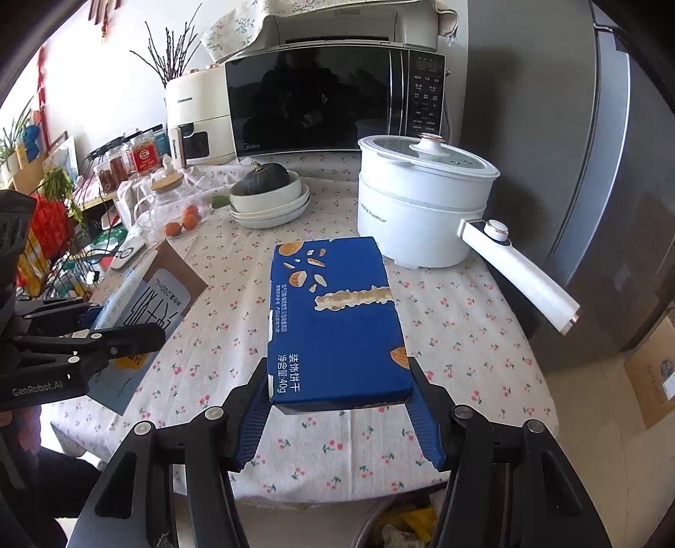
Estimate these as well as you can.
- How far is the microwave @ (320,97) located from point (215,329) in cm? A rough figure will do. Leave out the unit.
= 47
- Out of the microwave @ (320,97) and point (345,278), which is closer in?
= point (345,278)
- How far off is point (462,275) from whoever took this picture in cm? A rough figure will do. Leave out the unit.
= 40
